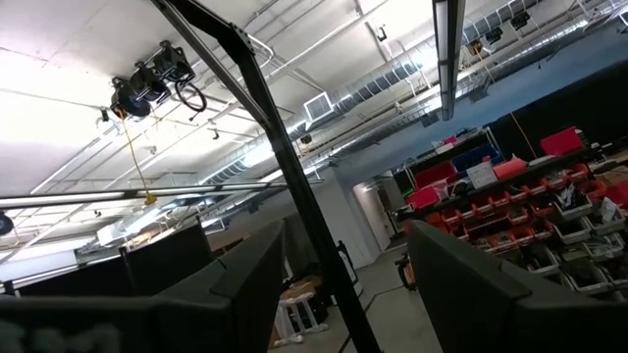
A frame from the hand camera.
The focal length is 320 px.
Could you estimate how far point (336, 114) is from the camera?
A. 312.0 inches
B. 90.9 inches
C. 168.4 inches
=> C. 168.4 inches
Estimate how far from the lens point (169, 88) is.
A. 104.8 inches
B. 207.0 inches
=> A. 104.8 inches
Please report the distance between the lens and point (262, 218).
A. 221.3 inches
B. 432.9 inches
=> A. 221.3 inches
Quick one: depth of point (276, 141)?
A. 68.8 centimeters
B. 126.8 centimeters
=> A. 68.8 centimeters
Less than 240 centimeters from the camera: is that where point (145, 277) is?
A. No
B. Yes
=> B. Yes
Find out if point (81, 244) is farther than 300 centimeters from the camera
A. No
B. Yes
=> B. Yes
